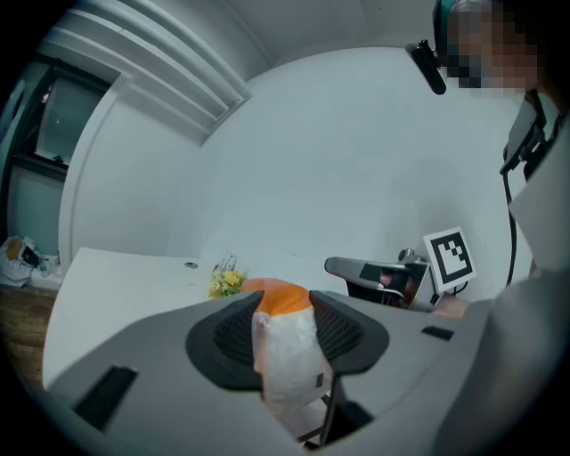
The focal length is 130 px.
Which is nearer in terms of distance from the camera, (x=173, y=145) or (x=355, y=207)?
(x=355, y=207)

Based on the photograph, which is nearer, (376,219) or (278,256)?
(376,219)

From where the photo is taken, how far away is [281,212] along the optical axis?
0.470 m

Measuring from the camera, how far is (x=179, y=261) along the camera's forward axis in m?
0.537

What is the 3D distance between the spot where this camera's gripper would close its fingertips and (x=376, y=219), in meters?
0.322

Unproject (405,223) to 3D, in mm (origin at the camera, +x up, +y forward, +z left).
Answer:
(7, 282, -307)

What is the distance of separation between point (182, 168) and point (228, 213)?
0.857 m

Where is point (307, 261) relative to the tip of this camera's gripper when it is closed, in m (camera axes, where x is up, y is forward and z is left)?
(-0.054, 0.285, -0.054)

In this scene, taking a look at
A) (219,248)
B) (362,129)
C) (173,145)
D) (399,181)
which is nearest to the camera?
(399,181)

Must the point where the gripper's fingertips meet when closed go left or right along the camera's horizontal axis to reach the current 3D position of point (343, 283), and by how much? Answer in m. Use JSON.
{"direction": "right", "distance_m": 0.145}

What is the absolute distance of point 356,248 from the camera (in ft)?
1.099

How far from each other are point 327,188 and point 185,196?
1.078 metres

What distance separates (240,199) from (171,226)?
899 millimetres

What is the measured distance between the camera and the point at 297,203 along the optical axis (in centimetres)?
44.6

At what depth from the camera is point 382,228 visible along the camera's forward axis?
0.311m

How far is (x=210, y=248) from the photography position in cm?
62.9

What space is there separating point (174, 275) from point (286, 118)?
86.3 centimetres

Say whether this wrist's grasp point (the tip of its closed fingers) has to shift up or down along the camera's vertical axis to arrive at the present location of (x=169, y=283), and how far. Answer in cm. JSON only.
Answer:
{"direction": "down", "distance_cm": 15.6}

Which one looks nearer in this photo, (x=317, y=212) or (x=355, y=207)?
(x=355, y=207)

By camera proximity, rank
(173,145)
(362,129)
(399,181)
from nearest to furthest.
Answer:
(399,181) → (362,129) → (173,145)

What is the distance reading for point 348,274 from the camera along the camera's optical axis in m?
0.158

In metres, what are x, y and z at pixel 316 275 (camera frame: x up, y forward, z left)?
(-0.146, 0.374, -0.086)

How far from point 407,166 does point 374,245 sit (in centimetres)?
25.4

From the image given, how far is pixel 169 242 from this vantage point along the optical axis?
934mm

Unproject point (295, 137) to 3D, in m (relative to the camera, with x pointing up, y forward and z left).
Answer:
(0.375, 0.510, -0.035)

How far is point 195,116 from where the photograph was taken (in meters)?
0.863

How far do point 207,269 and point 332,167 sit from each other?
0.684 m
